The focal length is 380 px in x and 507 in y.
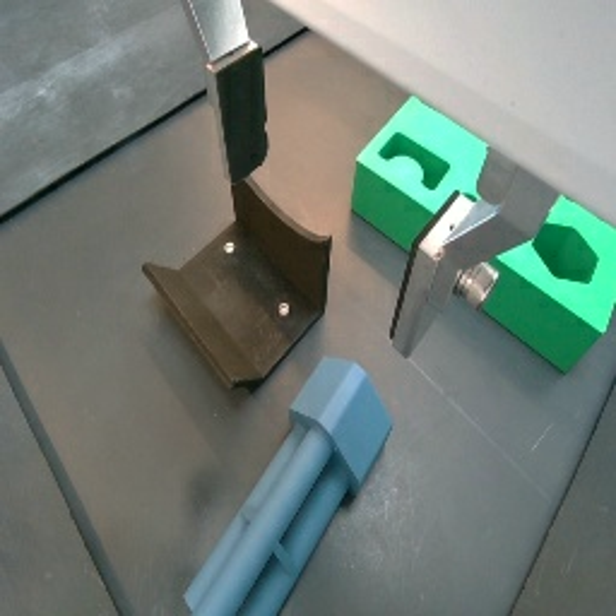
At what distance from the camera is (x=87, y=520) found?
263 millimetres

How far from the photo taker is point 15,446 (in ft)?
0.874

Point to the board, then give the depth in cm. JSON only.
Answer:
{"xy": [422, 176], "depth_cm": 35.0}

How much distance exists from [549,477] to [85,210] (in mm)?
464

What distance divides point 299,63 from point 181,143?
0.638 ft

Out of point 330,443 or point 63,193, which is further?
point 63,193

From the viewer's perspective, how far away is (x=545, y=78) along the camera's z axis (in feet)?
0.190

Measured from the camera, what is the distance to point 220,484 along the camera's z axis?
10.82 inches

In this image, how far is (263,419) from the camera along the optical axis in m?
0.297

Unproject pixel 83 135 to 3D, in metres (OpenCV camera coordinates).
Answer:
(-0.243, -0.144, 0.414)

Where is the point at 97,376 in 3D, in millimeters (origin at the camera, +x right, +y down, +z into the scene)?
(-170, 43, 311)

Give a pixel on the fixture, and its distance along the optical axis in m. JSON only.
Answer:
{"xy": [251, 297], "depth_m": 0.340}

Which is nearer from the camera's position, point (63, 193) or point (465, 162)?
point (465, 162)

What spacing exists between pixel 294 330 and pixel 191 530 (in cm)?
14.0

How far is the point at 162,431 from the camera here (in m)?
0.291

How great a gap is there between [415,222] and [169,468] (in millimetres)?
263

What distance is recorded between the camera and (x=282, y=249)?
13.11 inches

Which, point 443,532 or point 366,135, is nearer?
point 443,532

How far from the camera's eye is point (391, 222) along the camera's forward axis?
1.213ft
